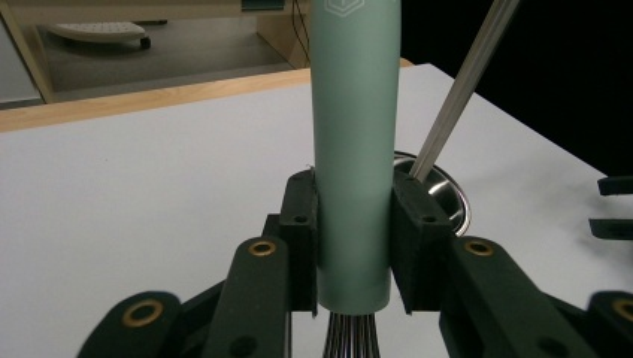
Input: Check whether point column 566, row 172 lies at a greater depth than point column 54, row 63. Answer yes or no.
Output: no
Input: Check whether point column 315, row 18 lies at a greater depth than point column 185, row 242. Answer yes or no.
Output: no
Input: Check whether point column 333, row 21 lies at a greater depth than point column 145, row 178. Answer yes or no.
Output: no
